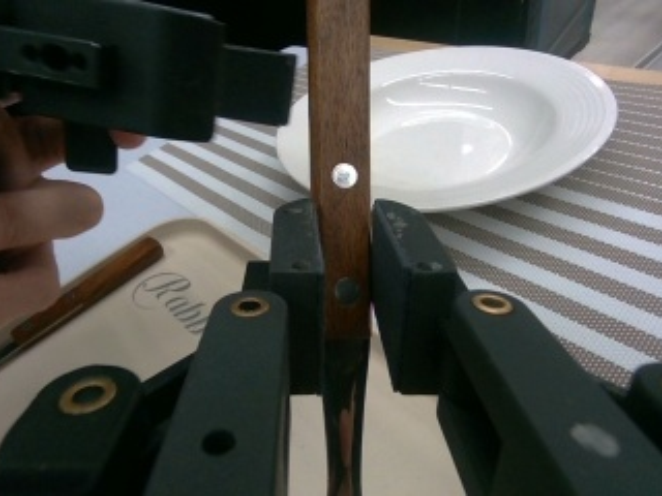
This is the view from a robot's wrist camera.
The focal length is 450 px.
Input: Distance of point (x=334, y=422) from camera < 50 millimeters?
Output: no
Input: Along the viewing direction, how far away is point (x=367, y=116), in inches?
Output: approx. 3.8 inches
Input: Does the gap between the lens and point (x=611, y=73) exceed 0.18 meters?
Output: yes
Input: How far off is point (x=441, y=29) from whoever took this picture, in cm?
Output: approx. 136.3 centimeters
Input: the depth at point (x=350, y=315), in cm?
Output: approx. 9.9 centimeters
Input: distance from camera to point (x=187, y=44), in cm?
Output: approx. 8.6 centimeters
